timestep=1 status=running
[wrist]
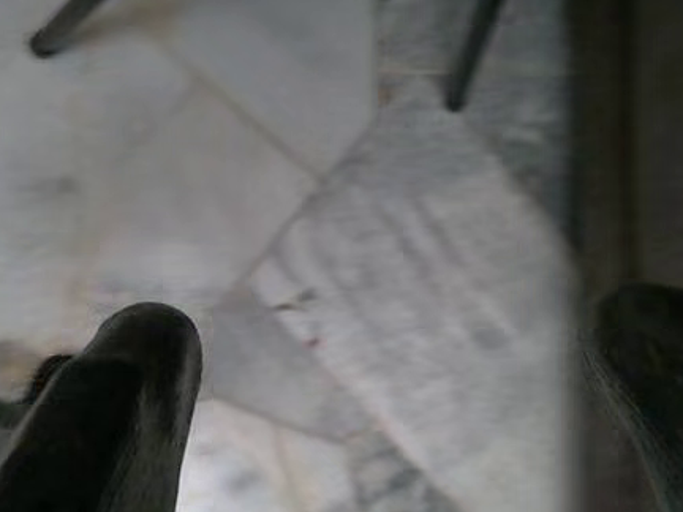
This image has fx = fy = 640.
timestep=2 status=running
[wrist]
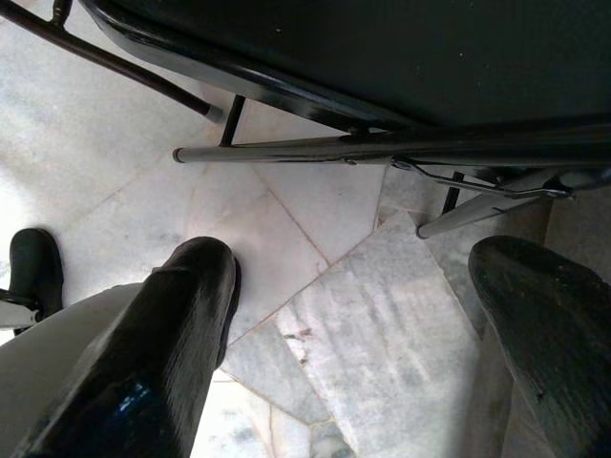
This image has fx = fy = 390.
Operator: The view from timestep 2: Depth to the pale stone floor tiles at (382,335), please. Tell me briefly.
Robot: I'd estimate 64.9 cm.
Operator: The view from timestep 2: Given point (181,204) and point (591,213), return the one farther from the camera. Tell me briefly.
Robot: Point (181,204) is deeper.
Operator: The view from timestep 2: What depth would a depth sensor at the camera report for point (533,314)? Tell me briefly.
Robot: 7.7 cm.
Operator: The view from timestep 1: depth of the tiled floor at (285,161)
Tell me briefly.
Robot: Roughly 65.9 cm from the viewpoint.
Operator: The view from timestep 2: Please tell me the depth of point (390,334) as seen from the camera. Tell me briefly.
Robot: About 65.0 cm.
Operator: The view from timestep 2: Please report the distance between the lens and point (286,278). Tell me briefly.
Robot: It's about 64.1 cm away.
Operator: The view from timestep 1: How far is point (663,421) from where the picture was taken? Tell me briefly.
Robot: Around 8.1 cm.
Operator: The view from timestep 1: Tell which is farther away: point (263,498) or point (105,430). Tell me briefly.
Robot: Point (263,498), by depth.
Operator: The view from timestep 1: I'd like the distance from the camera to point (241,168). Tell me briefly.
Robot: Approximately 65.1 cm.
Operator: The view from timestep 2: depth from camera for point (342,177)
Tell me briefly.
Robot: About 64.8 cm.
